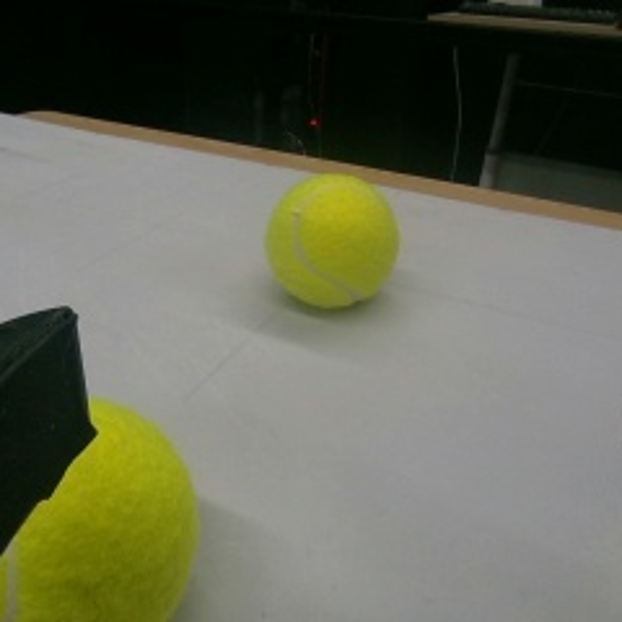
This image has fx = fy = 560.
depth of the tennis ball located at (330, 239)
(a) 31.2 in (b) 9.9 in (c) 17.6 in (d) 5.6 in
(b)
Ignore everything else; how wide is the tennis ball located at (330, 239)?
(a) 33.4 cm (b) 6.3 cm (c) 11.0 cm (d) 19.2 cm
(b)
